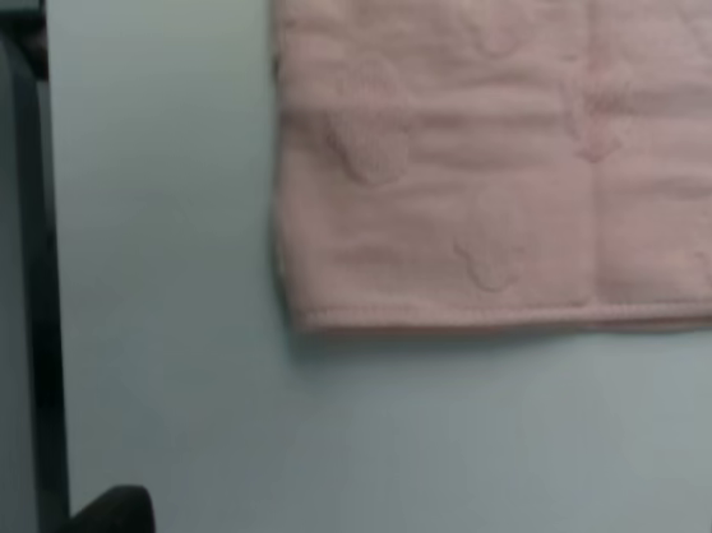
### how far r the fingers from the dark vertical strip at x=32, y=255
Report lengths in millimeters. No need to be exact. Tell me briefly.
210 mm in a straight line.

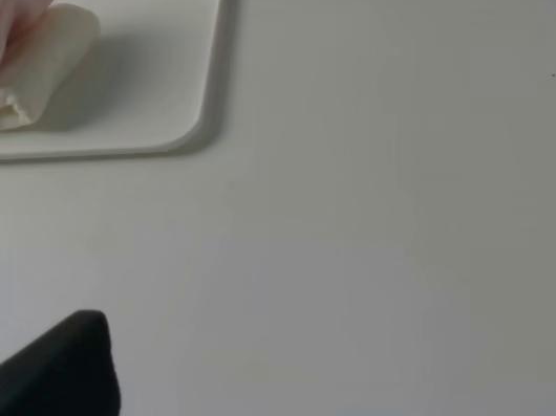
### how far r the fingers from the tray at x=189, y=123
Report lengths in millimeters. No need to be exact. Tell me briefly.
426 mm in a straight line.

